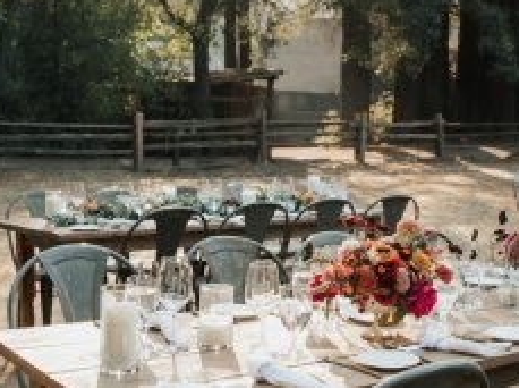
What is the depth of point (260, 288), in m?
3.635
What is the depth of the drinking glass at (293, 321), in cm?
337.9
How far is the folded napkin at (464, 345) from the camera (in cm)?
351.4
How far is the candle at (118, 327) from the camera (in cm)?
310.0
